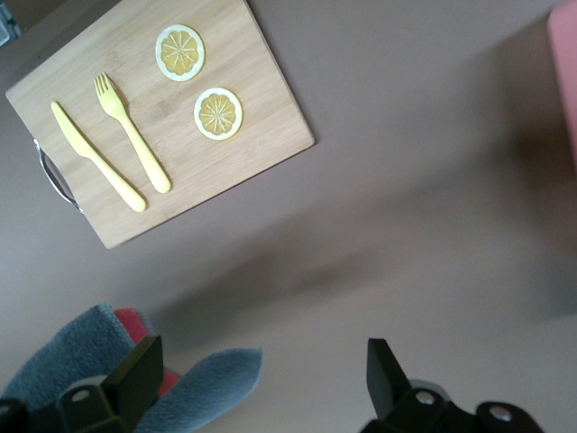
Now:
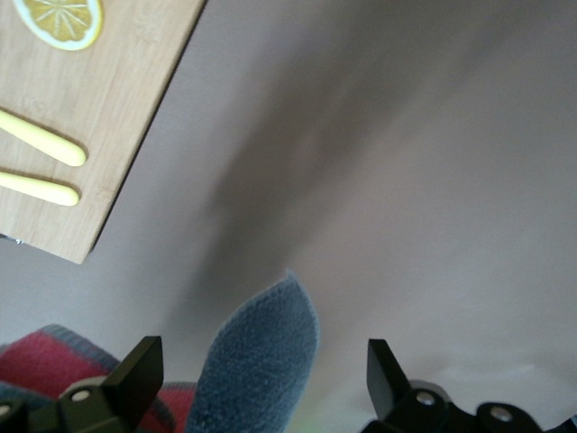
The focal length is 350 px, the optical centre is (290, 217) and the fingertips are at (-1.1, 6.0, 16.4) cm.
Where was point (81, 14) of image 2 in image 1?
[226, 125]
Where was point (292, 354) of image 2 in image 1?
[237, 386]
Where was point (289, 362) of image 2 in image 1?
[234, 389]
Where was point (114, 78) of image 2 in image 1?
[219, 161]
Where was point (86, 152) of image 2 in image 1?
[171, 187]
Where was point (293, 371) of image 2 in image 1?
[233, 394]
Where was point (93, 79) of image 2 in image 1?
[206, 155]
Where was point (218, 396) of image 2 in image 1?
[186, 391]
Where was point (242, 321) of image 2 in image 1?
[226, 356]
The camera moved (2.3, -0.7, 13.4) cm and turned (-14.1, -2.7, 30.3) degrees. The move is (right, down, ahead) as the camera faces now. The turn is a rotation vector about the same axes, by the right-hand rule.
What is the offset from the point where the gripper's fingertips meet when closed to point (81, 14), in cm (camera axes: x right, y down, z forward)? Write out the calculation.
Match in image 1: (226, 125)
Lens distortion: small
Corrected for the turn = (226, 125) rotated by (14.1, 2.7, -30.3) degrees = (174, 77)
Shift in x = 174 − 81 = 93 px
Pixels from centre = 174 − 290 = -116 px
Depth = (focal length × move right − pixels from centre × move ahead) / shift = (350 × 2.3 − (-116) × 13.4) / 93 = (805 − (-1554.4)) / 93 = 2359.4 / 93 = 25.4 cm
Right of the camera ≈ -15.4 cm
Down from the camera ≈ -14.9 cm
Offset = (right, down, depth) − fingertips = (-15.4, -14.9, 25.4) − (-1.1, 6.0, 16.4) = (-14.3, -20.9, 9.0) cm
Would closing now pinch that exact spot? no
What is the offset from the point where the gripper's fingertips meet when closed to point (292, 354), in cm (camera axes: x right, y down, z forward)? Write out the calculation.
Match in image 1: (237, 386)
Lens distortion: small
Corrected for the turn = (237, 386) rotated by (14.1, 2.7, -30.3) degrees = (320, 292)
Shift in y = 292 − 354 = -62 px
Pixels from centre = 292 − 217 = 75 px
Depth = (focal length × move down − pixels from centre × move ahead) / shift = (350 × (-0.7) − 75 × 13.4) / (-62) = (-245 − 1005) / (-62) = -1250 / (-62) = 20.2 cm
Right of the camera = (x − centre x) × depth / focal length = (292 − 290) × 20.2 / 350 = 0.1 cm
Down from the camera = (y − centre y) × depth / focal length = (354 − 217) × 20.2 / 350 = 7.9 cm
Offset = (right, down, depth) − fingertips = (0.1, 7.9, 20.2) − (-1.1, 6.0, 16.4) = (1.2, 1.9, 3.8) cm
Would closing now pinch that exact spot? no
